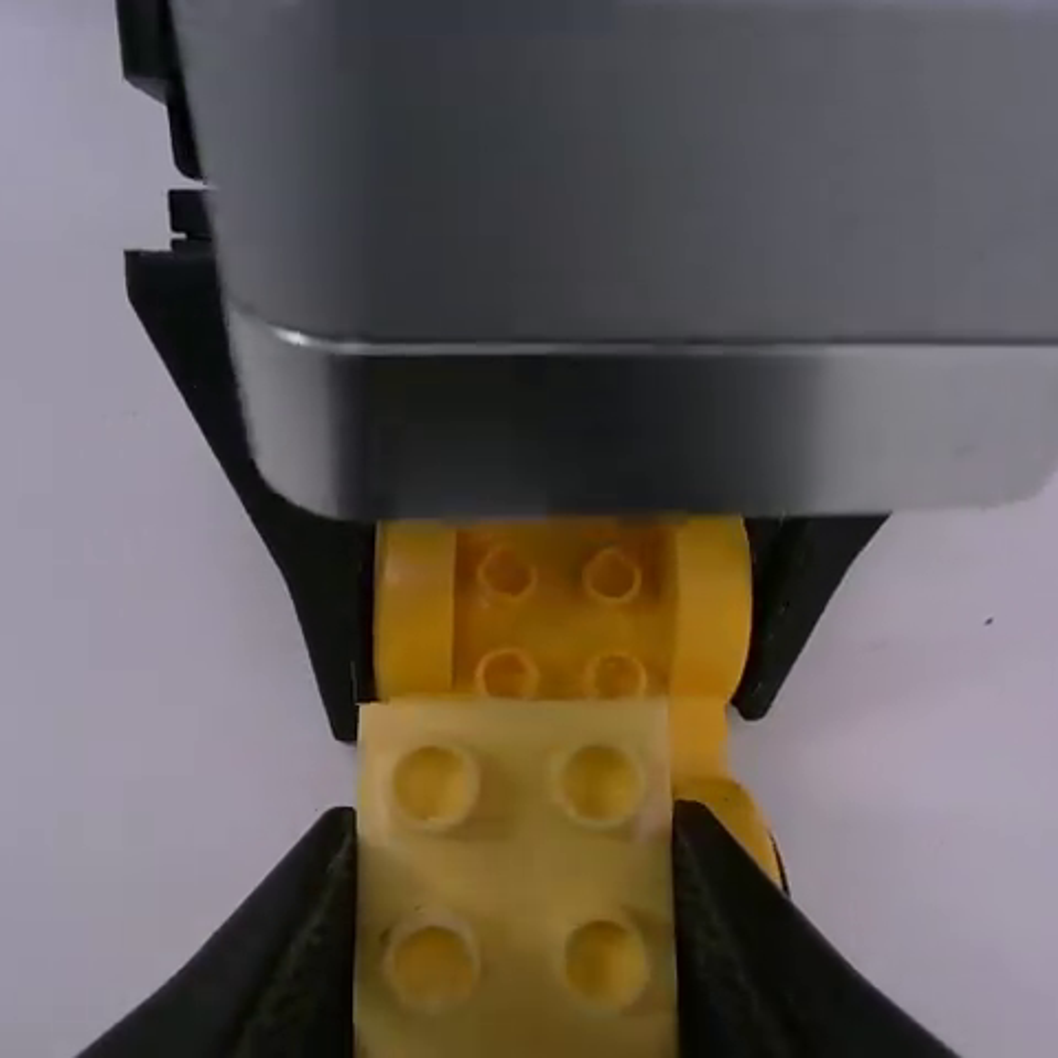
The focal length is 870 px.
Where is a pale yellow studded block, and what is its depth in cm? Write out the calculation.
Pixel: (514, 816)
Edges: (360, 878), (671, 878)
Apparent span = 671 - 360 = 311 px
True span ≈ 3.2 cm
Depth = focal length · true span / apparent span = 870 · 3.2 / 311 = 9.0 cm
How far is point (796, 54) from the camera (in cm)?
2.9
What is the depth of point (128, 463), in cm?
16.1
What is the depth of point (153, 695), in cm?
14.6
